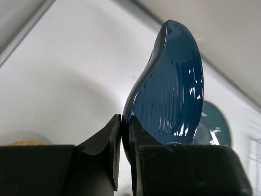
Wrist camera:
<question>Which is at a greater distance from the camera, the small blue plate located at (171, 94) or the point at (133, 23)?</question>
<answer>the point at (133, 23)</answer>
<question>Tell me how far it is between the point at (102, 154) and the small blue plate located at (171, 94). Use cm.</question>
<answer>approximately 13.8 centimetres</answer>
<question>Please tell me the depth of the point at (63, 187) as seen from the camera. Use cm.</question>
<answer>approximately 3.1 centimetres</answer>
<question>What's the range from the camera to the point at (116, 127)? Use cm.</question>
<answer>approximately 10.8 centimetres</answer>
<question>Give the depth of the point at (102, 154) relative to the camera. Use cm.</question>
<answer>approximately 5.6 centimetres</answer>
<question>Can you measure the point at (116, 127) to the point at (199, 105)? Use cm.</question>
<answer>approximately 14.2 centimetres</answer>
